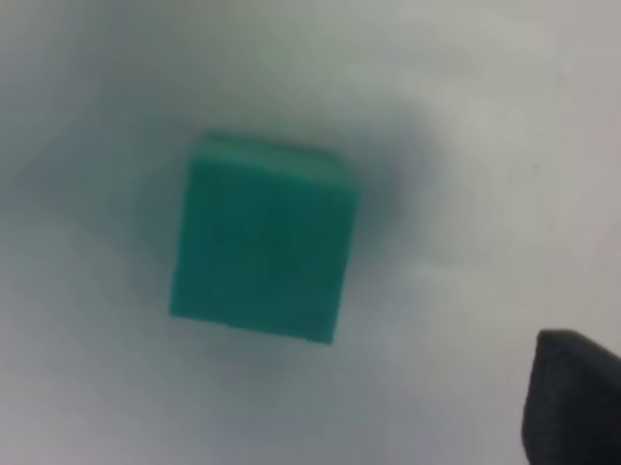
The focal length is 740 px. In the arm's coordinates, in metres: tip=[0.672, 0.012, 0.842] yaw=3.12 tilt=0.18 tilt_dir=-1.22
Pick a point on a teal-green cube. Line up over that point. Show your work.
Teal-green cube: pixel (262, 239)
Where the gripper would land: (264, 237)
Error right in the image ≈ 0.000 m
Error up in the image ≈ -0.001 m
Image right, in the arm's axes = (cos(yaw), sin(yaw)) = (cos(3.12), sin(3.12)) = (-1.000, 0.022)
Image up, in the arm's axes = (-sin(yaw), cos(yaw)) = (-0.022, -1.000)
Move = error right · image right + error up · image up = 0.000 · (-1.000, 0.022) + (-0.001) · (-0.022, -1.000) = (0.000, 0.001) m
New position = tip + move = (0.672, 0.012) + (0.000, 0.001) = (0.672, 0.013) m
Distance to move = √(0.000² + 0.001²) = 0.001 m
Already lined up (within 0.02 m)? 0.001 < 0.02, so yes
